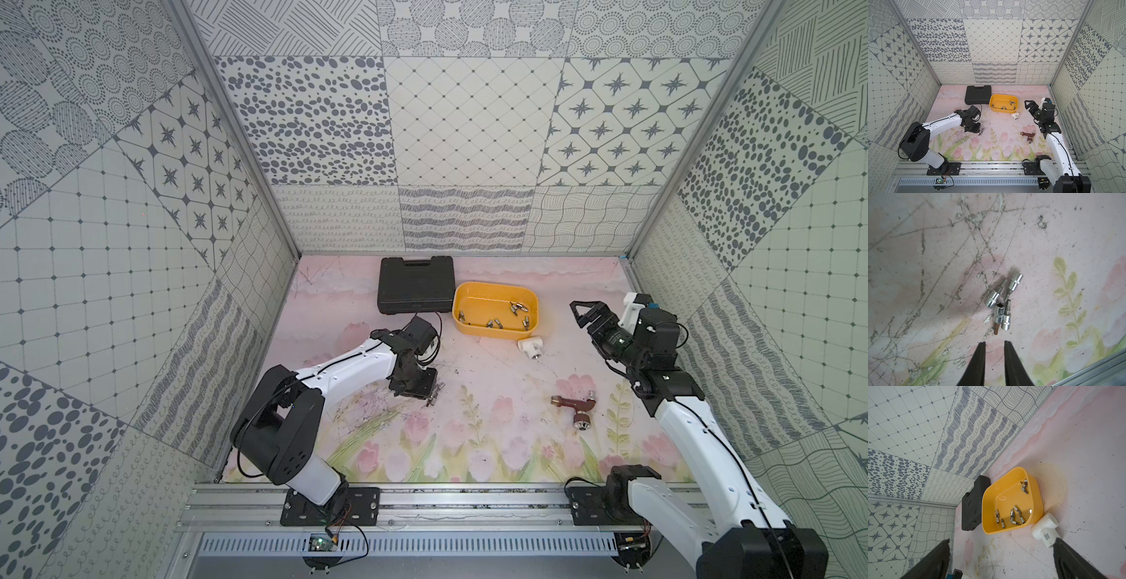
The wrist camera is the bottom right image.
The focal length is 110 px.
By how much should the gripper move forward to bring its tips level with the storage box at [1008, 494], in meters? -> 0.303 meters
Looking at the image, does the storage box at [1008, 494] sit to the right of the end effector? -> yep
